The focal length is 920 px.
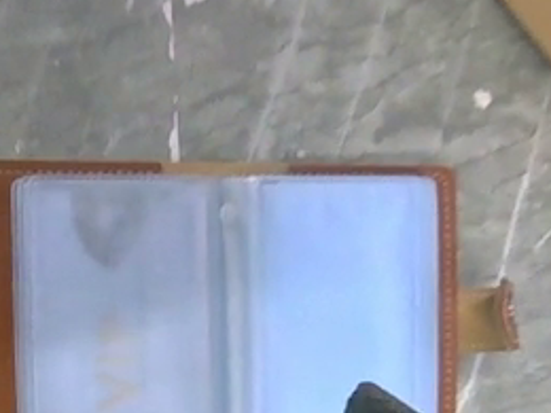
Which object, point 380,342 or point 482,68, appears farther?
point 482,68

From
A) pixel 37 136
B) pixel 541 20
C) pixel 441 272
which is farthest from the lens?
pixel 541 20

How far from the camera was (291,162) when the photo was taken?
30.1 centimetres

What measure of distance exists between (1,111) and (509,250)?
7.36 inches

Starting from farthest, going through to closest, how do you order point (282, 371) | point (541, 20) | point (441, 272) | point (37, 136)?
1. point (541, 20)
2. point (441, 272)
3. point (282, 371)
4. point (37, 136)

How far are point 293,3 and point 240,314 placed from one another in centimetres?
10.2

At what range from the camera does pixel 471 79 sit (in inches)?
13.20

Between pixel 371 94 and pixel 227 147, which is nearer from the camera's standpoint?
pixel 227 147

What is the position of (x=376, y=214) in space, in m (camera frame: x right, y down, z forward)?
(0.031, 0.003, 0.295)

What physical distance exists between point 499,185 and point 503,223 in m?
0.01

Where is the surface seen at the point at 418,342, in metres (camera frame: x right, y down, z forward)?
(0.045, 0.044, 0.302)

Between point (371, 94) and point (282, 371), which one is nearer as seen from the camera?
point (282, 371)

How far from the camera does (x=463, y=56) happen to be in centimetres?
33.4

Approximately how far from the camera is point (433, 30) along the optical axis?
32.9cm

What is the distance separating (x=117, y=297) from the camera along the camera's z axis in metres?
0.26

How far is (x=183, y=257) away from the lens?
270mm

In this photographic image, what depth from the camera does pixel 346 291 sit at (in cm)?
29.2

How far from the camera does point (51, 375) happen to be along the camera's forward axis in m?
0.25

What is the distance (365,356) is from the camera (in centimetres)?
29.3

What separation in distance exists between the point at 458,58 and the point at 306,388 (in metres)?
0.13

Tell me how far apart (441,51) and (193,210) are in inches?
4.40

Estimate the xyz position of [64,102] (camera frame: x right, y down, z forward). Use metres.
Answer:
(-0.062, -0.030, 0.266)

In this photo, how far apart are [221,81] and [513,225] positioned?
4.85 inches
